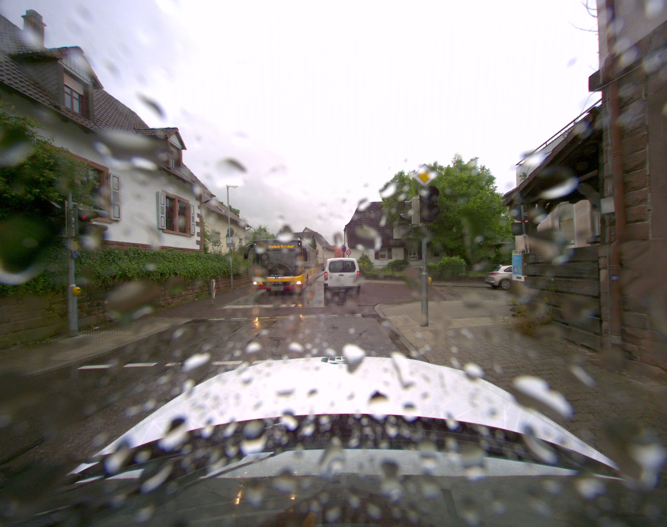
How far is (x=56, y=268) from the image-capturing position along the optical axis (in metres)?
5.77

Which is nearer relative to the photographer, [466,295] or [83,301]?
[83,301]

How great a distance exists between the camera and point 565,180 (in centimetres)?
464

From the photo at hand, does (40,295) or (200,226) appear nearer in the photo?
(40,295)

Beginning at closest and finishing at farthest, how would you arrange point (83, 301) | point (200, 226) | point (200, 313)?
1. point (83, 301)
2. point (200, 313)
3. point (200, 226)

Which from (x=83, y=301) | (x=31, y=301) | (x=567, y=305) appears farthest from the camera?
(x=83, y=301)

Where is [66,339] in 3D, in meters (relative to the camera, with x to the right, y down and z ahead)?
(-6.23, 1.75, 5.71)

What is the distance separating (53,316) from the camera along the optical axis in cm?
571

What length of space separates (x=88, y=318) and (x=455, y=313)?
982cm

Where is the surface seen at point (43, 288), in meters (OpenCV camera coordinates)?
(-6.49, 0.58, 5.50)

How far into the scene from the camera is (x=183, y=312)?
8.59 meters

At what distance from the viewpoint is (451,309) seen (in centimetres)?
774

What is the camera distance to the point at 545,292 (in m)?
4.61

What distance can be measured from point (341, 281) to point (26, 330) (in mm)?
9346

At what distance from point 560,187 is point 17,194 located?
9236 millimetres

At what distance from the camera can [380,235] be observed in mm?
30799

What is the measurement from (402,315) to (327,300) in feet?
14.7

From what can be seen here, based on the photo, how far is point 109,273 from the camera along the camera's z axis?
7225 millimetres

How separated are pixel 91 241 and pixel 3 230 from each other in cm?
218

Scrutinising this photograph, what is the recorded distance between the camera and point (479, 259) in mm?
29972

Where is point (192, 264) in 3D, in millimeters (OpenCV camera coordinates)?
(-6580, 102, 11253)

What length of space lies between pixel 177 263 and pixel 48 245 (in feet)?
14.5

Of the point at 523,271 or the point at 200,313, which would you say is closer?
the point at 523,271
